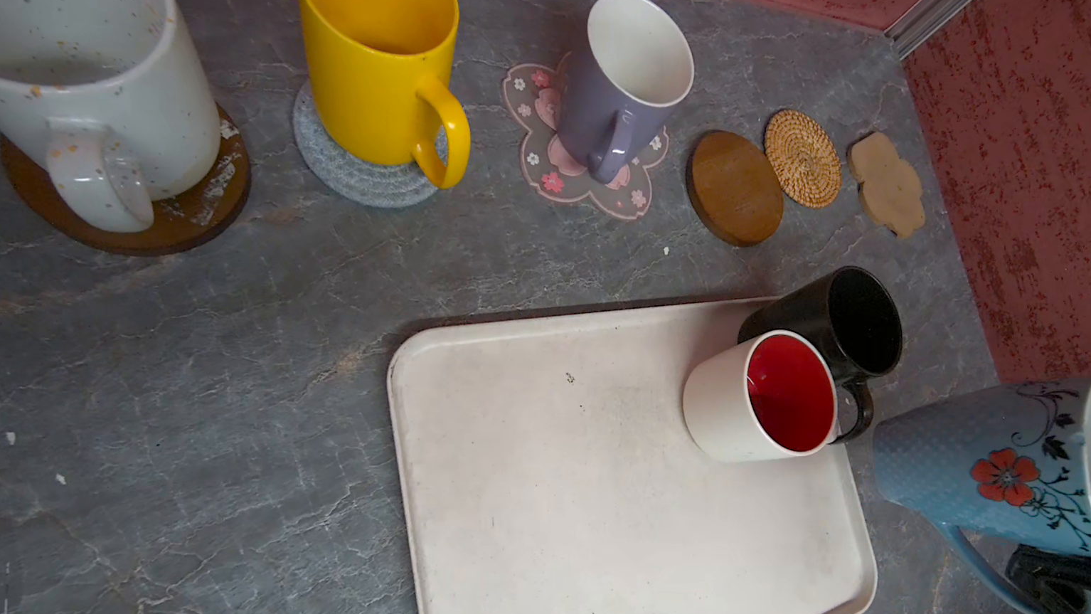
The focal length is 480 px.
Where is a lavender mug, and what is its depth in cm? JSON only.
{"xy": [631, 67], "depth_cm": 39.8}
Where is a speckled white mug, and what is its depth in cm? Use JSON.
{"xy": [52, 35], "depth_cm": 24.2}
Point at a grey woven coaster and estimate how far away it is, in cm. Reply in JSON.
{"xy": [380, 186], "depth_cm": 33.3}
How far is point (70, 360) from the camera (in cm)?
25.5
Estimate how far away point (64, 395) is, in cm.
25.2
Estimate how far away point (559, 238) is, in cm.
39.0
